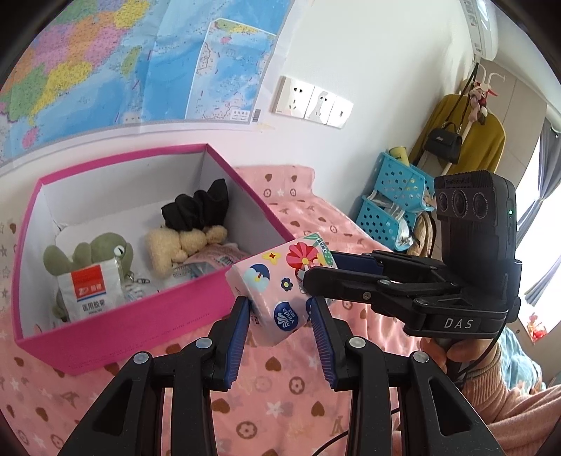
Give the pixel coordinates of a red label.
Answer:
[91, 291]

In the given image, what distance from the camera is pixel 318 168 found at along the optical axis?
59.7cm

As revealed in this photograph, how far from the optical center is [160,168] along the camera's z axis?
29.1cm

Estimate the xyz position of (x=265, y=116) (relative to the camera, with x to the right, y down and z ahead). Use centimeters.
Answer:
(-3.0, -26.1, 37.7)

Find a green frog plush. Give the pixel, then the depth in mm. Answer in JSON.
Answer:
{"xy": [105, 249], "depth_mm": 179}

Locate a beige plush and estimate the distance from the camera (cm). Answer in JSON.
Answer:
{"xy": [175, 246], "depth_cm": 24.6}

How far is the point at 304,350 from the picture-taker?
9.64 inches

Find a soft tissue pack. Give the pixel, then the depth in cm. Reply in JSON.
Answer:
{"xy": [277, 281], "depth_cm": 12.3}

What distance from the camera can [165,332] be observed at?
18.1 centimetres

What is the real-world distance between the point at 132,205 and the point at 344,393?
0.425 m

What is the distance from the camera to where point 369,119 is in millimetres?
559

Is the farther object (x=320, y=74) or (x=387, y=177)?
(x=387, y=177)

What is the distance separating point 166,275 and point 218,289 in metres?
0.095

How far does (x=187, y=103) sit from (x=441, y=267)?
39.7 centimetres

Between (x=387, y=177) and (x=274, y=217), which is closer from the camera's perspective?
(x=274, y=217)

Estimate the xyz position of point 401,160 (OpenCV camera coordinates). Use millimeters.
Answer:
(489, -345, 726)

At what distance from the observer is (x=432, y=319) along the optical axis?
0.090m

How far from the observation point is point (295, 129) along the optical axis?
446mm

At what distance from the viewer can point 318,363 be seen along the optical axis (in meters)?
0.237

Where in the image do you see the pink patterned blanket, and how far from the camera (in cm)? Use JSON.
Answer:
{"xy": [274, 386], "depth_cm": 20.3}

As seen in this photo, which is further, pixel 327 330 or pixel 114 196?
pixel 114 196

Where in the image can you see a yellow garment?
[480,140]

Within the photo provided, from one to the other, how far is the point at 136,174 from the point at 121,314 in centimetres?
24.6
